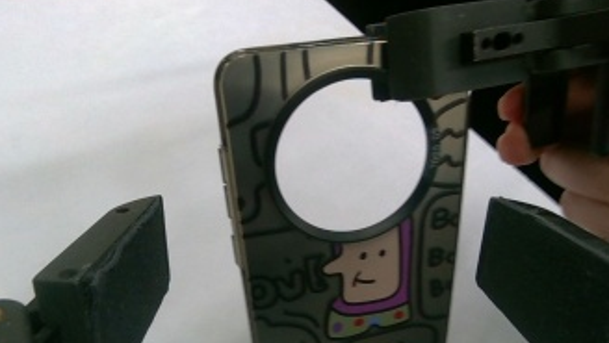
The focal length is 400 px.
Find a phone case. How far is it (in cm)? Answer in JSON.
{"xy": [349, 342], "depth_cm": 15.4}
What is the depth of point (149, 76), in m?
0.30
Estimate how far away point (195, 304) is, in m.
0.22
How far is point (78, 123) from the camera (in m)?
0.26
